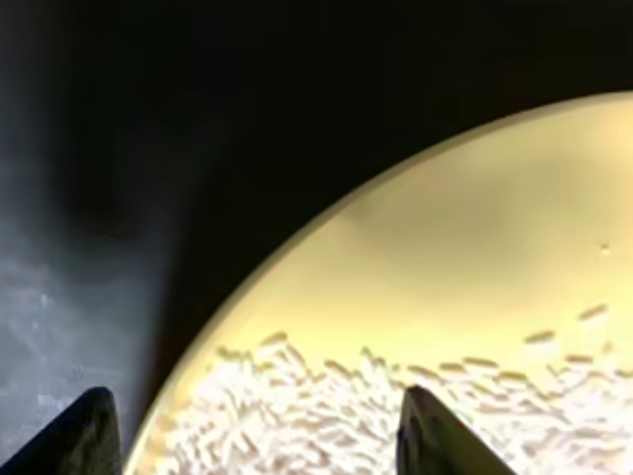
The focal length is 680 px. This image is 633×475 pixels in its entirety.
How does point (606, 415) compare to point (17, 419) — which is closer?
point (17, 419)

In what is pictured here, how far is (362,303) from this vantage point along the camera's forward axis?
131 mm

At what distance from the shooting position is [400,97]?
126 mm

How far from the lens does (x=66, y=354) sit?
12.6 cm

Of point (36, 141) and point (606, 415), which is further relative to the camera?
point (606, 415)

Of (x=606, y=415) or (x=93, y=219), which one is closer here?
(x=93, y=219)

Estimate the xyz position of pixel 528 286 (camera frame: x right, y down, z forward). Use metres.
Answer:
(0.040, 0.009, 0.136)

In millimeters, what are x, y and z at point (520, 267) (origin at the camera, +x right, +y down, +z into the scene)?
(38, 6, 134)

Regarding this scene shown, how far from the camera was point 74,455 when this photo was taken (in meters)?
0.072

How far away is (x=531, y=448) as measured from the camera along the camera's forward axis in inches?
5.75

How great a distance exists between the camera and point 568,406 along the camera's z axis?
14.5 cm

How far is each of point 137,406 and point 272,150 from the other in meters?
0.056

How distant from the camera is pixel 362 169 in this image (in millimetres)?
127

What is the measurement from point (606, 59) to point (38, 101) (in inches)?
4.12

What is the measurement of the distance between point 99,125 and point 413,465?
0.243ft

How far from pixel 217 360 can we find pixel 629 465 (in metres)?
0.090

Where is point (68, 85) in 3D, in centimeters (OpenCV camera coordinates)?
(-4.3, -2.6, 11.2)

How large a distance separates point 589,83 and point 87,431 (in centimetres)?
10.9

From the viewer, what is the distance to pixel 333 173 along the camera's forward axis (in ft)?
0.414

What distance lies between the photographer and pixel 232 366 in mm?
129
